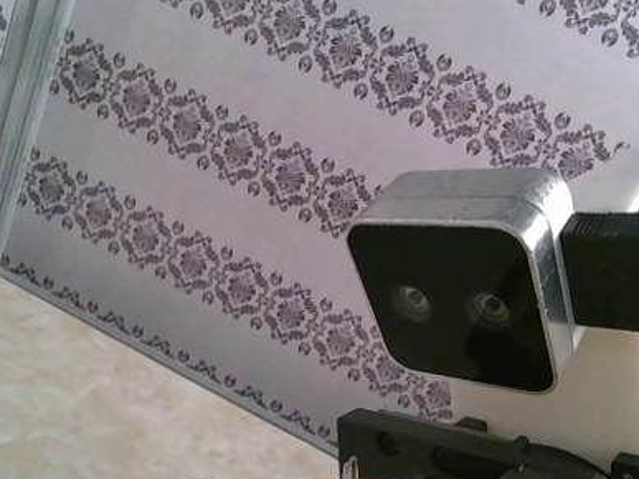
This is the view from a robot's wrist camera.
Input: How much farther into the scene does pixel 22,81 lie than pixel 89,415?
Output: 16.1 cm
Input: Depth check: is pixel 144,425 in front of pixel 156,197 from the camera's point of view? Return a boolean.
Output: true
Input: From pixel 156,197, how far is pixel 177,189?
Output: 2.7 cm
Input: Between pixel 22,81 and pixel 382,357, how far is it?
Output: 46.8 cm
Input: What's the depth of pixel 382,357 in this frame?
Output: 67.4 cm
